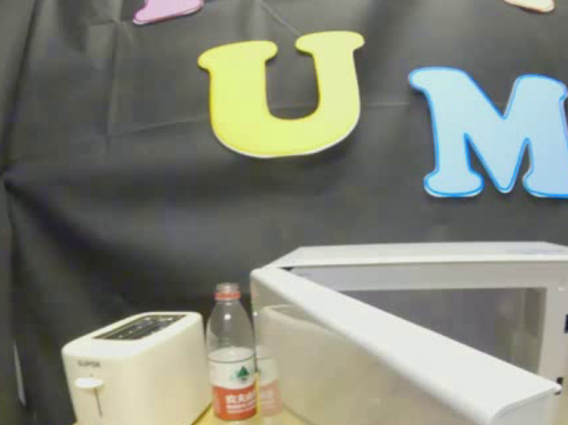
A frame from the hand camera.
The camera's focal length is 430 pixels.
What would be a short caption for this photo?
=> Kitchen items before a black backdrop
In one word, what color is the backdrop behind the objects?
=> Black
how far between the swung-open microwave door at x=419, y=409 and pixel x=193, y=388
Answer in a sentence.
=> The Euclidean distance from the swung-open microwave door at x=419, y=409 to pixel x=193, y=388 measures 20.9 inches.
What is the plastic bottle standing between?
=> The bottle is between the toaster and the microwave.
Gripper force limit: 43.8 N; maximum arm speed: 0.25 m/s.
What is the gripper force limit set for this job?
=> 43.8 N
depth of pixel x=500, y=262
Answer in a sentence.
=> From the lens, pixel x=500, y=262 is about 15.7 inches away.
